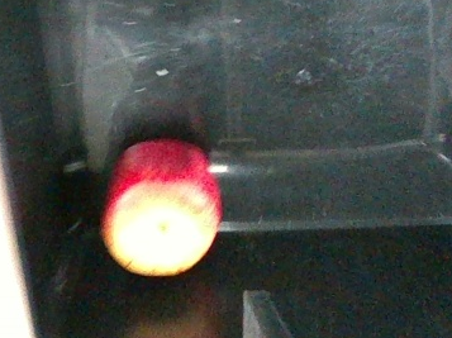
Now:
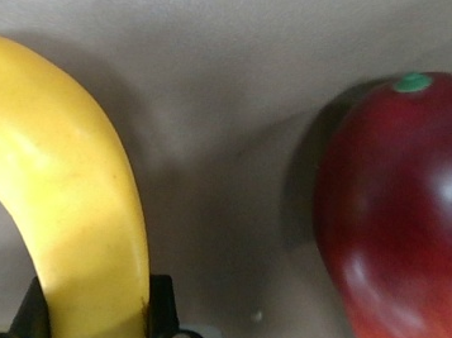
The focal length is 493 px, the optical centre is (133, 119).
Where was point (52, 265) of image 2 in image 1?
out of view
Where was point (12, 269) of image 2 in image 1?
out of view
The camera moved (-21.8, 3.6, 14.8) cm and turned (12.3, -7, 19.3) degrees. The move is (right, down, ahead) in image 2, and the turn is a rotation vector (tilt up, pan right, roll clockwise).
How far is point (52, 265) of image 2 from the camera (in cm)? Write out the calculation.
Match in image 1: out of view, so can't triangulate
Estimated depth ≈ 13.8 cm
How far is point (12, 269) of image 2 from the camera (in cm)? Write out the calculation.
Match in image 1: out of view, so can't triangulate
Estimated depth ≈ 18.7 cm
